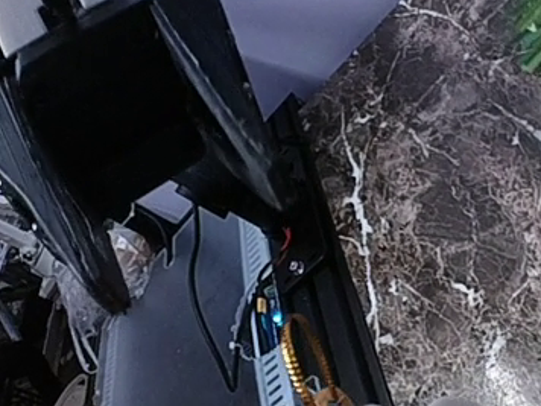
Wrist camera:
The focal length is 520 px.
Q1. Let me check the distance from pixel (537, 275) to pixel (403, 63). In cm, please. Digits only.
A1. 29.8

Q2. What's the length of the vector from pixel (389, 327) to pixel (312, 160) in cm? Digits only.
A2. 25.0

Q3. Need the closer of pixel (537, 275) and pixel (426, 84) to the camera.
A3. pixel (537, 275)

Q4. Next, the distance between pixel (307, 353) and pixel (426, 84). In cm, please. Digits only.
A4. 26.7

